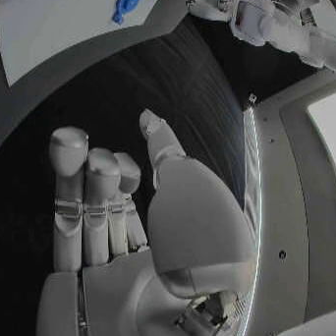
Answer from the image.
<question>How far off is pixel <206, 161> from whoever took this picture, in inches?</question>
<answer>Maybe 45.2 inches.</answer>
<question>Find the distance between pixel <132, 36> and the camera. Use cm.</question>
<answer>Close to 34.4 centimetres.</answer>
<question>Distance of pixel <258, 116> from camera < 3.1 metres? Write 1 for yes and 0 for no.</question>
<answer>1</answer>
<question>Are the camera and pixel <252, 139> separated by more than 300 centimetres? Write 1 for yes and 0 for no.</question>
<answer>0</answer>
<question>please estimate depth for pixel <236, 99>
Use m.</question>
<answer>2.531 metres, roughly.</answer>
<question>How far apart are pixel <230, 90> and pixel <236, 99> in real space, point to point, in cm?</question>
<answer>Around 27.3 centimetres, point to point.</answer>
